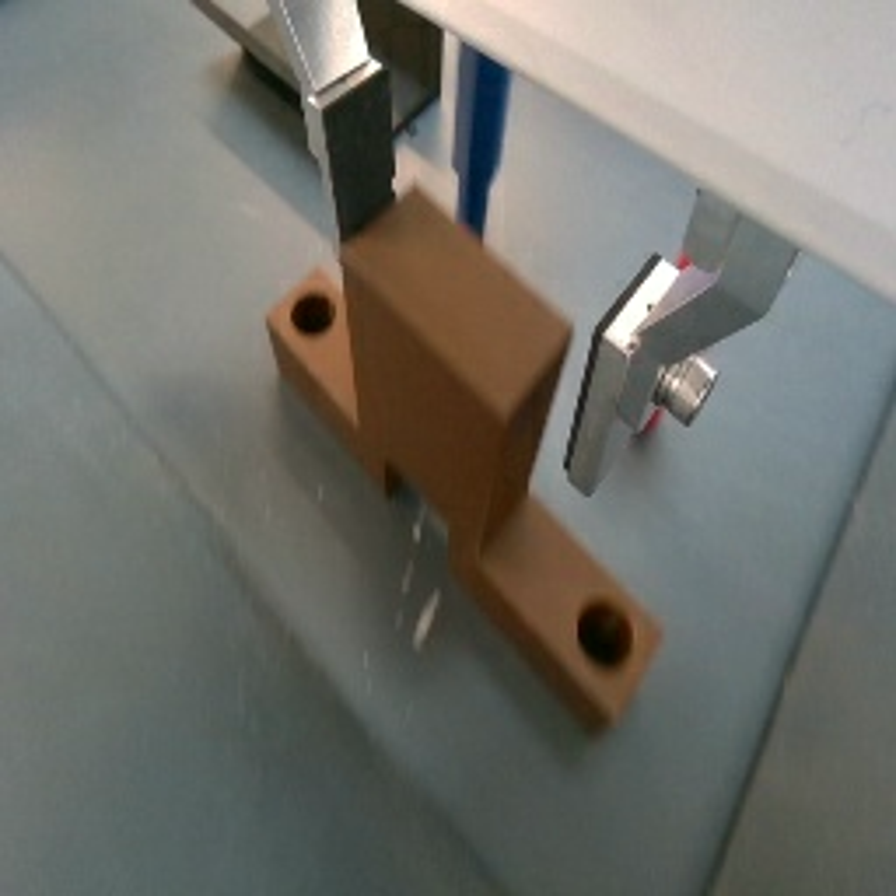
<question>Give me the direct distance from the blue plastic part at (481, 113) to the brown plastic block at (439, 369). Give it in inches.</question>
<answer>4.5 inches</answer>
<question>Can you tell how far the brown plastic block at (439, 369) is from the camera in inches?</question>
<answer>5.7 inches</answer>
